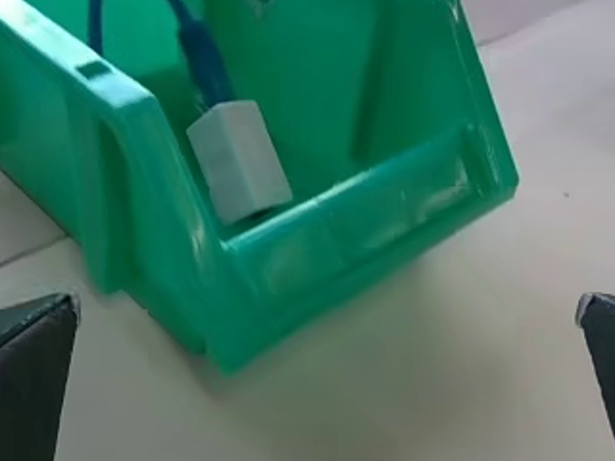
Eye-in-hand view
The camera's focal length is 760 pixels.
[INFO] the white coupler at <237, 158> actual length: 4 cm.
